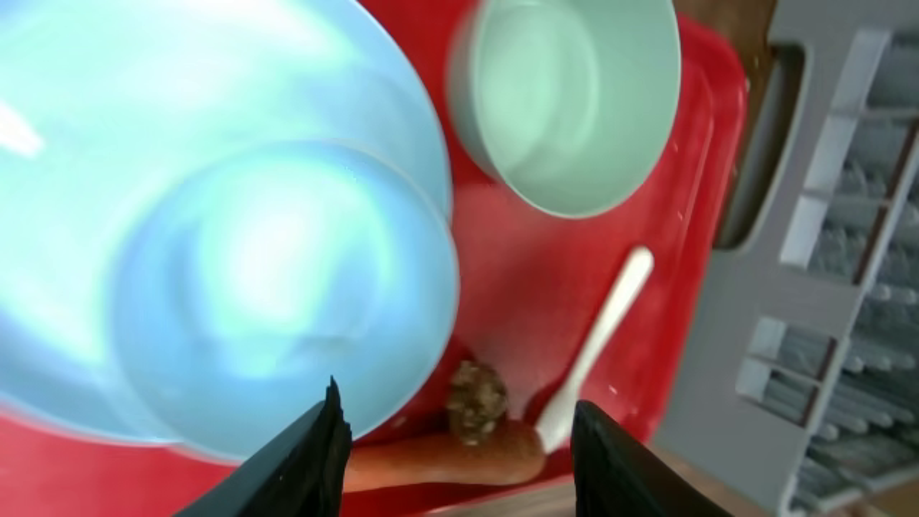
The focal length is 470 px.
- Camera-to-orange carrot at 432,458 range?
[A] 525 mm
[B] 117 mm
[C] 248 mm
- [C]
- How big is the brown food scrap at 477,402 along its longest side?
[A] 68 mm
[B] 43 mm
[C] 18 mm
[D] 28 mm
- [B]
- Can I get the width of the brown food scrap at 477,402?
[A] 31 mm
[B] 48 mm
[C] 73 mm
- [A]
